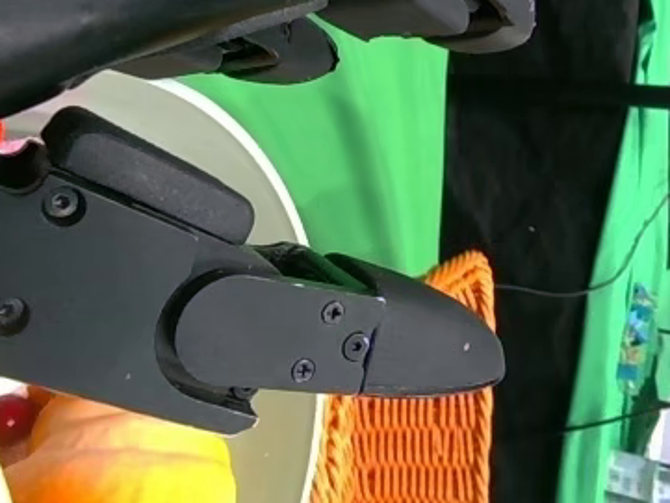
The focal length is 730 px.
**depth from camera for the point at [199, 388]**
Approximately 0.097 metres.

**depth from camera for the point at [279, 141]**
Approximately 0.360 metres.

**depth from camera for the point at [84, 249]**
Approximately 0.083 metres.

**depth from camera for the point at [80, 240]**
Approximately 0.083 metres.

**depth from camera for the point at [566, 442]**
Approximately 0.888 metres.

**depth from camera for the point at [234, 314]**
Approximately 0.092 metres.

